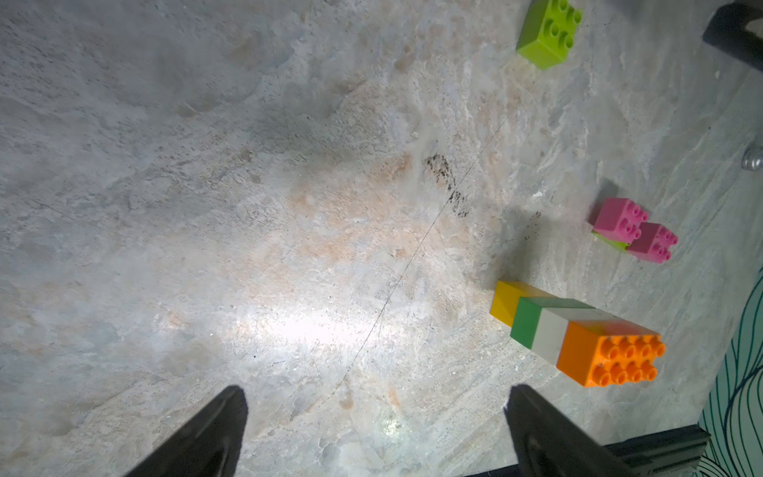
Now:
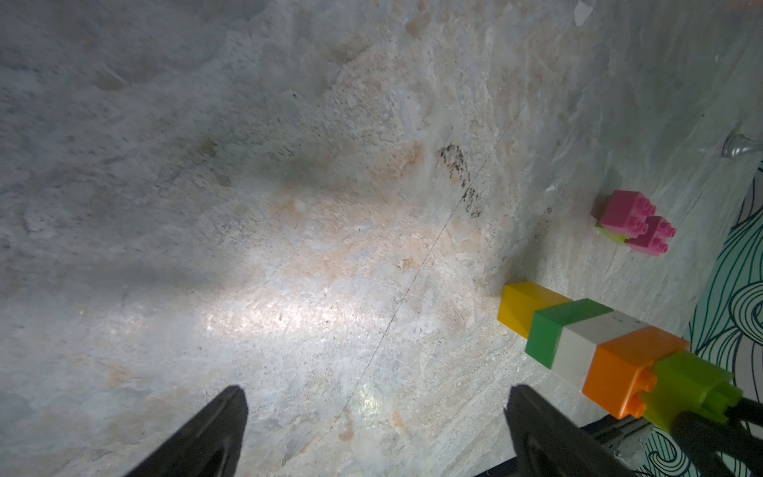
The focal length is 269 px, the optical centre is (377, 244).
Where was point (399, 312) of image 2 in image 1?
[394, 296]
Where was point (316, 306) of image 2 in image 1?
[321, 282]
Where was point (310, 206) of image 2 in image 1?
[318, 200]
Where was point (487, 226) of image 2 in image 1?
[475, 225]
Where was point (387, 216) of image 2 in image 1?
[381, 212]
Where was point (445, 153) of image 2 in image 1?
[431, 161]
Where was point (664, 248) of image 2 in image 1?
[666, 255]
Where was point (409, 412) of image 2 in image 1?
[404, 392]
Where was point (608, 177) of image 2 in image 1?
[601, 187]
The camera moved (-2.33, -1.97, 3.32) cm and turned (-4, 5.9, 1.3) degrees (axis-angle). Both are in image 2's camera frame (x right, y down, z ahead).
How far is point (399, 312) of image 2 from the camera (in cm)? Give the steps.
Same point in image 1: (394, 296)
Lens distortion: small
Corrected for the turn = (394, 296) rotated by (4, -5.9, -1.3) degrees = (367, 277)
Parallax in y = 277 − 312 = -35 px
Pixels from centre = 277 − 244 = 33 px
Depth = (focal length × move down − pixels from centre × move ahead) / parallax = (269 × (-1.97) − 33 × 3.32) / (-35) = (-529.93 − 109.56) / (-35) = -639.49 / (-35) = 18.3 cm
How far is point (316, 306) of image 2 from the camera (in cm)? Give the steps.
Same point in image 1: (321, 282)
Lens distortion: small
Corrected for the turn = (321, 282) rotated by (4, -5.9, -1.3) degrees = (293, 265)
Parallax in y = 265 − 306 = -41 px
Pixels from centre = 265 − 244 = 21 px
Depth = (focal length × move down − pixels from centre × move ahead) / parallax = (269 × (-1.97) − 21 × 3.32) / (-41) = (-529.93 − 69.72) / (-41) = -599.65 / (-41) = 14.6 cm
